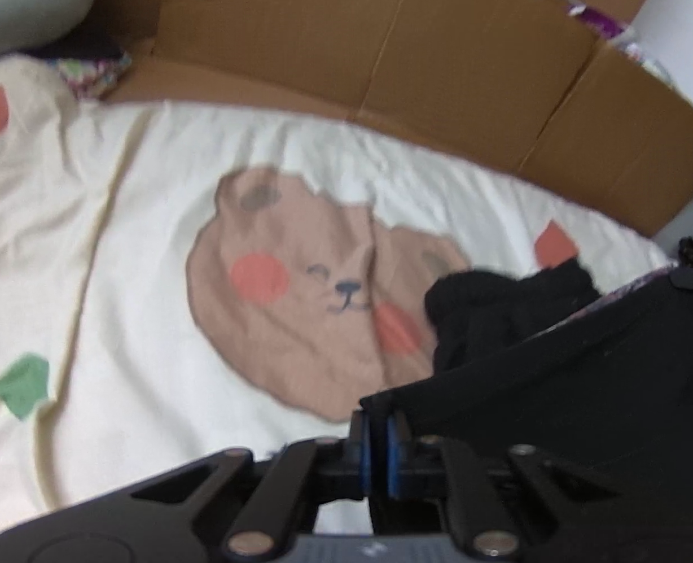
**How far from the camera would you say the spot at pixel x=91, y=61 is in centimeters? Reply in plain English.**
It's roughly 33.9 centimeters from the lens.

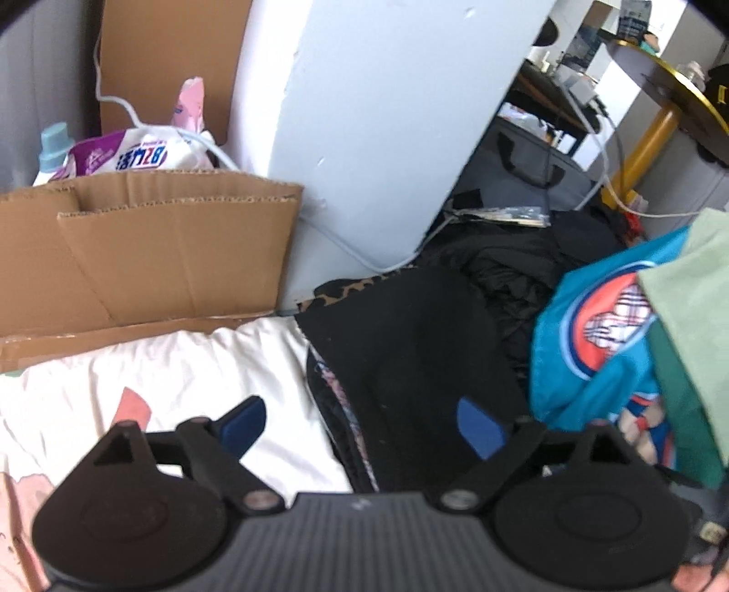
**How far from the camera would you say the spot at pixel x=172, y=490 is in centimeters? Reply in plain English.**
It's roughly 5.8 centimeters from the lens.

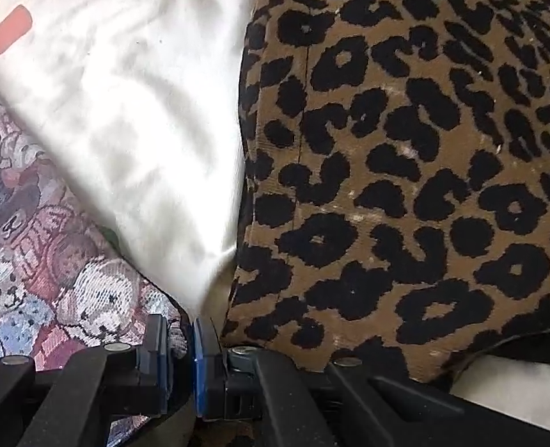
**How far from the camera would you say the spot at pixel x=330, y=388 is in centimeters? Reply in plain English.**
It's roughly 8.5 centimeters from the lens.

